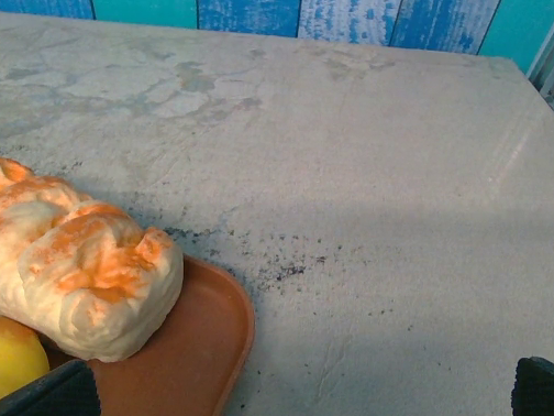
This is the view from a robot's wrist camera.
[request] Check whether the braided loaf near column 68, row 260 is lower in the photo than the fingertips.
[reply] No.
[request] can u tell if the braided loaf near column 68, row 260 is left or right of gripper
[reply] Left, no doubt.
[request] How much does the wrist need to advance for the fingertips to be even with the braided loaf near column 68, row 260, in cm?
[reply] 6.1 cm or so.
